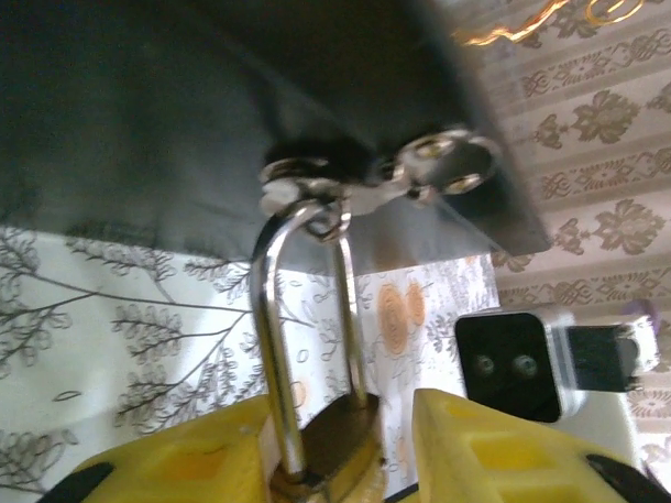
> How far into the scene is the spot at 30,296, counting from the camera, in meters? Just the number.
0.082
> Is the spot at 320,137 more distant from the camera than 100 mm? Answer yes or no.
No.
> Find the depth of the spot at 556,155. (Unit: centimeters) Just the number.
55.7
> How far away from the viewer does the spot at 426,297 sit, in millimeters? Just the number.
288
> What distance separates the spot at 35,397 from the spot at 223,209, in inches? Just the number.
2.0
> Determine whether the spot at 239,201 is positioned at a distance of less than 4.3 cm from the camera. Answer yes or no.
No.
